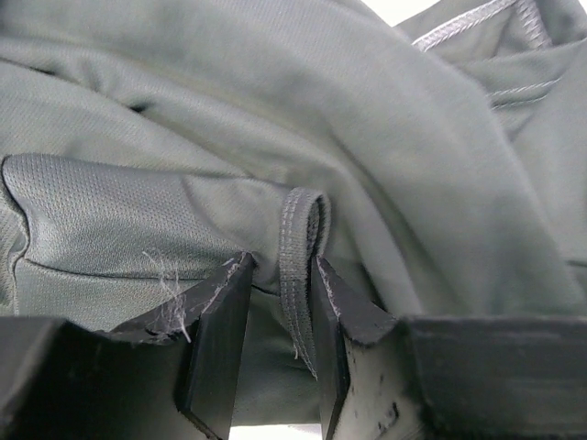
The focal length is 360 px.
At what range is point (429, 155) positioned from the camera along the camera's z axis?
143 mm

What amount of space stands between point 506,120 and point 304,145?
3.76 inches

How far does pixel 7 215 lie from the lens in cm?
13.5

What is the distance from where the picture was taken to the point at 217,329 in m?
0.092

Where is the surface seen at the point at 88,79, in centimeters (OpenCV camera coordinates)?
(-9.1, -6.4, 15.9)

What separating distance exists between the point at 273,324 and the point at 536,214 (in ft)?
0.390

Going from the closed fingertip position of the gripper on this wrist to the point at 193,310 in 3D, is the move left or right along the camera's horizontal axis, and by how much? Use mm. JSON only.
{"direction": "left", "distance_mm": 18}

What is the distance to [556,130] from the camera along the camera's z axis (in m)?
0.164

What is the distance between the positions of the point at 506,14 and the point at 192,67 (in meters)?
0.152

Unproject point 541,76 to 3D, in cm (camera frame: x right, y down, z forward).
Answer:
(11.4, -6.7, 16.3)

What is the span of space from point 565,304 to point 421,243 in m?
0.069

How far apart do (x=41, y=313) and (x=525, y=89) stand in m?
0.229

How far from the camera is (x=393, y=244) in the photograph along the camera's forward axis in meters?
0.154

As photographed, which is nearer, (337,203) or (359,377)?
(359,377)

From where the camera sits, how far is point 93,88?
0.523 feet

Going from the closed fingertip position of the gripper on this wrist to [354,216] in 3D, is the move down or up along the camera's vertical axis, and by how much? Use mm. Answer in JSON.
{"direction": "up", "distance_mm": 19}

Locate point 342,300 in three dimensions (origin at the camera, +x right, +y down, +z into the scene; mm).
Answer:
(13, 20, 94)

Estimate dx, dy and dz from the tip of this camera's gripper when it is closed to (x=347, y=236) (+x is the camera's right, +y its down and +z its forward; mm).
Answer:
(29, -11, 6)

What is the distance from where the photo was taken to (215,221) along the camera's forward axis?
0.470 feet

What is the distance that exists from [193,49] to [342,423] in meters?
0.151

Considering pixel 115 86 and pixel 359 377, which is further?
pixel 115 86

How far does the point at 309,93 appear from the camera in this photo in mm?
146

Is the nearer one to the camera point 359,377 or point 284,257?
point 359,377

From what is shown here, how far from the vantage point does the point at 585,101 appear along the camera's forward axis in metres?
0.163

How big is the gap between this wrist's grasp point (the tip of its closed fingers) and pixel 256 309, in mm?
22
